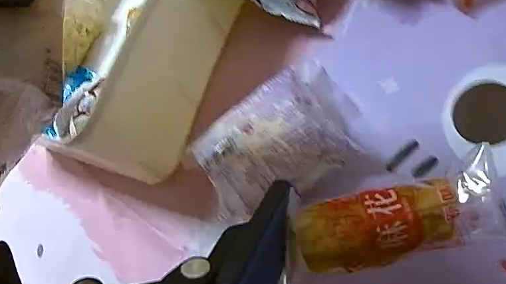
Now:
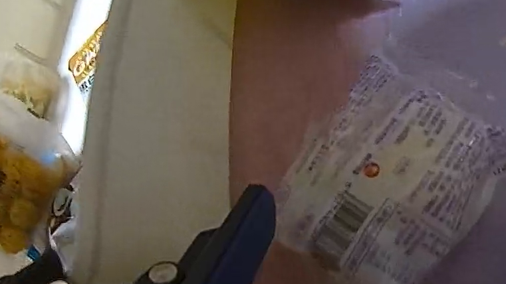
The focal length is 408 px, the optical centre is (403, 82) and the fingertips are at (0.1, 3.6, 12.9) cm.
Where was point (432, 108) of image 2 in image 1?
[295, 107]
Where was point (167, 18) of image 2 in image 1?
[184, 9]
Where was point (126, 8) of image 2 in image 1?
out of view
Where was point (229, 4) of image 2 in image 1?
[232, 8]
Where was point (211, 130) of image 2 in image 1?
[193, 88]
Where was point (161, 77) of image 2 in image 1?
[166, 45]
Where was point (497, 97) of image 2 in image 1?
[359, 118]
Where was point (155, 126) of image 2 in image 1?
[152, 72]
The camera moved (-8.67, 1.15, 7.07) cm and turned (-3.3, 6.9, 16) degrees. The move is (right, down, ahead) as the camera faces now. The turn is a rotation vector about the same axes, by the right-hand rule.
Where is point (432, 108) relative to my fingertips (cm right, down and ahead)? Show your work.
Match in image 1: (295, 107)
Lens distortion: small
With the camera's turn undone = (295, 107) rotated by (3.3, -6.9, -16) degrees = (250, 121)
Shift in x = 250 - 432 = -182 px
Pixels from centre = 250 - 403 = -153 px
Depth = (focal length · move right - pixels from centre · move ahead) / shift = (408 · (-8.67) - (-153) · 7.07) / (-182) = (-3537.36 - (-1081.71)) / (-182) = -2455.65 / (-182) = 13.5 cm
Right of the camera = (x - centre x) · depth / focal length = (432 - 403) · 13.5 / 408 = 1.0 cm
Down from the camera = (y - centre y) · depth / focal length = (108 - 82) · 13.5 / 408 = 0.9 cm
From the fingertips = (right, down, depth) - fingertips = (1.0, 0.9, 13.5) - (0.1, 3.6, 12.9) = (0.9, -2.7, 0.6) cm
Between the fingers? no
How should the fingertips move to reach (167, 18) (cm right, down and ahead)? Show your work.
Match in image 1: (184, 9)
Lens distortion: too large to triangulate
Depth ≈ 13.8 cm
Right of the camera ≈ -9.2 cm
Down from the camera ≈ -2.5 cm
From the fingertips = (right, down, depth) - fingertips = (-9.2, -2.5, 13.8) - (0.1, 3.6, 12.9) = (-9.3, -6.1, 0.9) cm
Between the fingers? no
